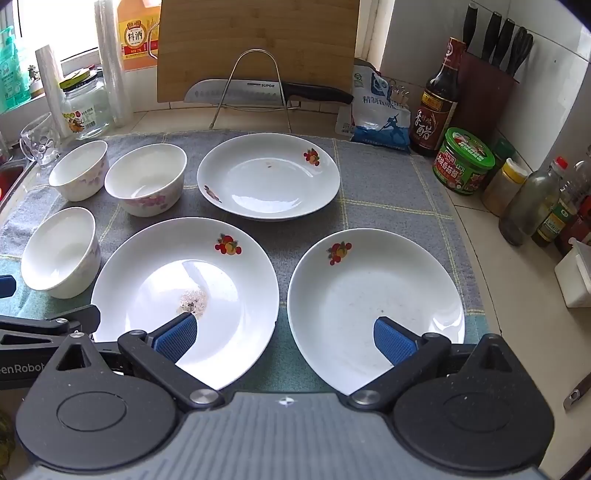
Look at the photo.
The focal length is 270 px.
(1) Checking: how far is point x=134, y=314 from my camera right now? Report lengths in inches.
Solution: Approximately 9.3in.
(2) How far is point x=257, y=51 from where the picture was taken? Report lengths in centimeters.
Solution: It's about 37.6cm away.
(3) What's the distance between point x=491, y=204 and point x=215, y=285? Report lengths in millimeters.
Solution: Close to 466mm.
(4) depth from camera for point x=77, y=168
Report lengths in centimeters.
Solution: Maybe 33.7cm.
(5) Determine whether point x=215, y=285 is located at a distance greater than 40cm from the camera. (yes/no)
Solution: no
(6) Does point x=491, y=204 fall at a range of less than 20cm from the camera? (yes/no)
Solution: no
